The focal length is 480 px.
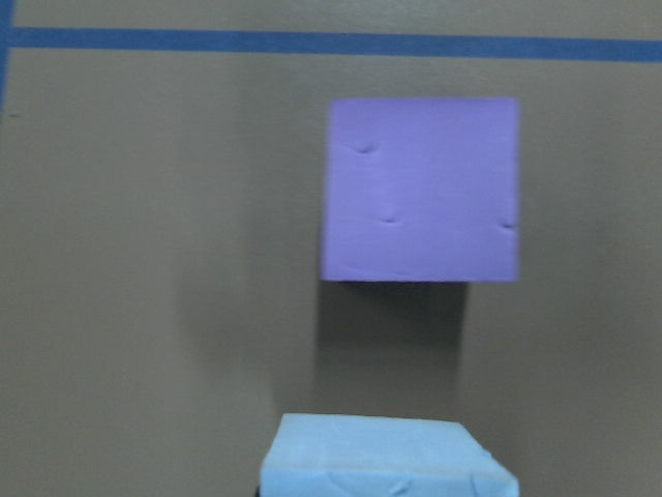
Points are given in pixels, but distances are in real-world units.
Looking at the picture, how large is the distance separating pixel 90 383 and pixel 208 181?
0.344 feet

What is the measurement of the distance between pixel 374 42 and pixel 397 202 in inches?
3.99

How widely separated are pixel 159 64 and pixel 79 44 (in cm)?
4.1

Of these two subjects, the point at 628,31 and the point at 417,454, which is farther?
the point at 628,31

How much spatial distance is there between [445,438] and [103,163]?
185 mm

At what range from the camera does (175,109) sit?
0.720ft

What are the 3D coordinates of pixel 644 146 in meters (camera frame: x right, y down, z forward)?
(0.138, -0.044, 0.208)

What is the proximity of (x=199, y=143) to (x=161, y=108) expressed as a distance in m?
0.024

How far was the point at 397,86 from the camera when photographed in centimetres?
21.5

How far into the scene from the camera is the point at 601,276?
206 millimetres

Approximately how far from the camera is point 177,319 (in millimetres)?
214

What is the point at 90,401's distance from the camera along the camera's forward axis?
213mm

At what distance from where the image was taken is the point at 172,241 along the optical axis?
21.6 centimetres

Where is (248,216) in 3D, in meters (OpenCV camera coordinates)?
(-0.037, -0.013, 0.215)

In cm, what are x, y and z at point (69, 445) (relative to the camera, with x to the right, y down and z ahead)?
(-11.7, 8.9, 21.3)

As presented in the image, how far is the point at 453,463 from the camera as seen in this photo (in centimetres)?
12.7

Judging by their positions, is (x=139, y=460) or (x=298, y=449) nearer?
(x=298, y=449)

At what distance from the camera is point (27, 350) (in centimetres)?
21.6

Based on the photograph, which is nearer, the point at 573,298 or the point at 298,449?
the point at 298,449

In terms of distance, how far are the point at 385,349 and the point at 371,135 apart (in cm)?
9.8

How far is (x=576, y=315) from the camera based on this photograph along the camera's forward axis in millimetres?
206
